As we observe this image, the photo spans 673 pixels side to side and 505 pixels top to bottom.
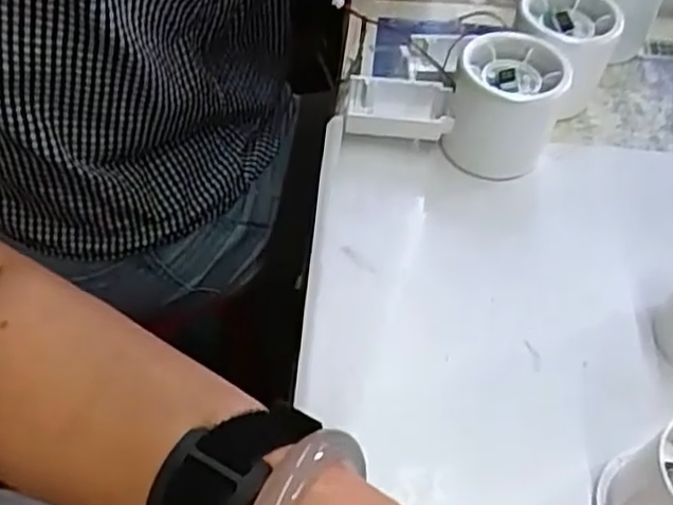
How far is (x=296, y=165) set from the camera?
682 mm

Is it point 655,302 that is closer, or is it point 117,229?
point 655,302

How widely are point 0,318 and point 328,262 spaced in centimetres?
16.5

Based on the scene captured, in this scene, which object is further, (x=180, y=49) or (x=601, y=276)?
(x=180, y=49)

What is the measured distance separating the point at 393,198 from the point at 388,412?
120 mm

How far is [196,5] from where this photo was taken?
468 millimetres

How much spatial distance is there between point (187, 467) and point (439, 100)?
0.866ft

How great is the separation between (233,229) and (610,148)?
30.7cm

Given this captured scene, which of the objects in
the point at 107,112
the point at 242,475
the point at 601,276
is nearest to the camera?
the point at 242,475

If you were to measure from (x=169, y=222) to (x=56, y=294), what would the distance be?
0.281 metres

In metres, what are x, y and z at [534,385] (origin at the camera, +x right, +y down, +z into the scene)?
(0.090, 0.061, 0.344)

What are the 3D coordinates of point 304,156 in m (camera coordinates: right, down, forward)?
(-0.031, -0.090, 0.690)

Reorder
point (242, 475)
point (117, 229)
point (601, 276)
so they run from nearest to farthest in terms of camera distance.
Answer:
1. point (242, 475)
2. point (601, 276)
3. point (117, 229)

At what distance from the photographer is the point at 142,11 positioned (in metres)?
0.442

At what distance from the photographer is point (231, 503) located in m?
0.219

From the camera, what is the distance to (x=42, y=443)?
0.846ft

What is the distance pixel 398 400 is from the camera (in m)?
0.347

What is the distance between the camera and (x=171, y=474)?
23.1cm

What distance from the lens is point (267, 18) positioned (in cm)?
57.9

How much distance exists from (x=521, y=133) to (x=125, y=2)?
0.774 ft

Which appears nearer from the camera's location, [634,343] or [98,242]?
[634,343]

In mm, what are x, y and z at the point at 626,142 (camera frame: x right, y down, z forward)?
(171, -65, 450)

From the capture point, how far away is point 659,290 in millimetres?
377
